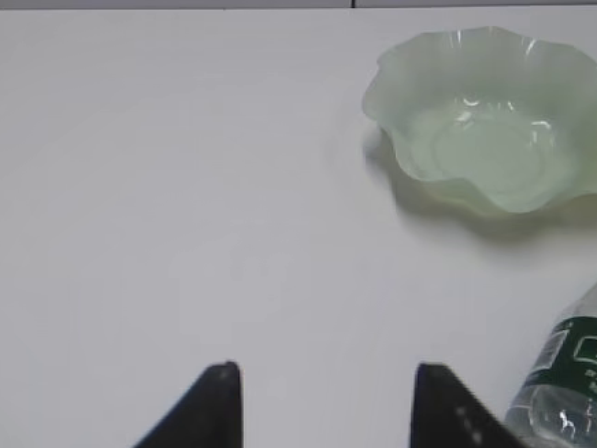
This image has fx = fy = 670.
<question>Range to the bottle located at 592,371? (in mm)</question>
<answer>338 millimeters.</answer>
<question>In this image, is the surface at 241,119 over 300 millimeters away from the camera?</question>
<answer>Yes.</answer>
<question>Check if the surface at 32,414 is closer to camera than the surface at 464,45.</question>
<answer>Yes.</answer>
